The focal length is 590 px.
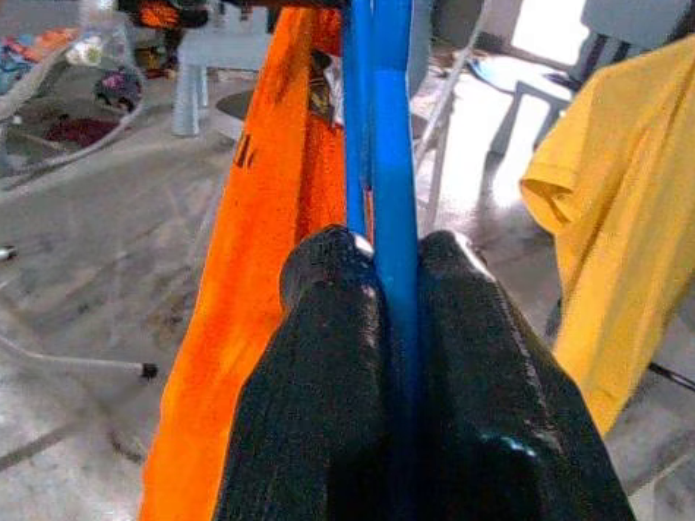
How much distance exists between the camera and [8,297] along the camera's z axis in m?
1.14

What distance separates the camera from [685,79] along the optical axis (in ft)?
2.11

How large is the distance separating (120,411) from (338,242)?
1.00 metres

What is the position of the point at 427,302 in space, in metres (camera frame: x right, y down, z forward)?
(0.010, 0.005, 0.075)

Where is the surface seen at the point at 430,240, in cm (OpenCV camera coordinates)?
(1.2, -0.3, 8.8)

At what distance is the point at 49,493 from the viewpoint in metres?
0.87

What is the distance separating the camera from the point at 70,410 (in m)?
0.97

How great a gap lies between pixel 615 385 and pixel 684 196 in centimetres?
27.8

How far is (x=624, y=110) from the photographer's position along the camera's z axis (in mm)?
643

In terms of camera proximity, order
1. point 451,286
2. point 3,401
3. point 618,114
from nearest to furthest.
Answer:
point 451,286 → point 618,114 → point 3,401

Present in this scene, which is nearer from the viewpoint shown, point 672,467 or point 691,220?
point 691,220

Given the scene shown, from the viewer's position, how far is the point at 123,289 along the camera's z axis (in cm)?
119.3

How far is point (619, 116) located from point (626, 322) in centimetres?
27.2

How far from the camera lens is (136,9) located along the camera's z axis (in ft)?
0.67

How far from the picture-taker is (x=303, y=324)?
6.9 centimetres

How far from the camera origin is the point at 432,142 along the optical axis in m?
1.07

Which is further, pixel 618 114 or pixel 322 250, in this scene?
pixel 618 114

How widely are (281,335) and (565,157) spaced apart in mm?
634

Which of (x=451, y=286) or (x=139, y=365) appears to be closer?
(x=451, y=286)

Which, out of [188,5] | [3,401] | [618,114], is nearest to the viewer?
[188,5]

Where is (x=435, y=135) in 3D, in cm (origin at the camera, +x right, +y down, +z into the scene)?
(16.0, -22.9, 107.9)

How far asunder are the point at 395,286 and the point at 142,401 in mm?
1009

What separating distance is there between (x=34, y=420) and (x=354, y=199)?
978 mm
